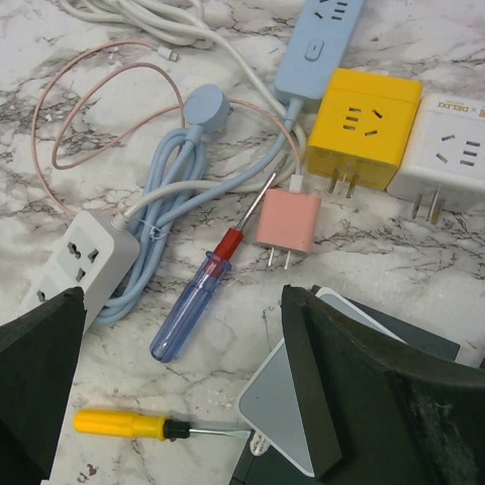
How far is the white power strip at (x=94, y=255) displaced sideways from the gripper fingers (cm)? Return JSON. Count right as positive. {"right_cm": -7}
am i left of the yellow cube socket at (x=366, y=113)
Return JSON. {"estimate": true}
For alignment with the plug at (x=461, y=136), what lateral step should the arm take (cm)? Return JSON. Positive means right. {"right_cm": 17}
Figure out the distance from the fingertips to the blue screwdriver at (x=171, y=337). I need it in cm. Return JSON. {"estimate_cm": 17}
How far forward, along the gripper's axis, is the yellow cube socket at (x=366, y=113) from the tips of the jaws (cm)? Return JSON. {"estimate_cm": 15}
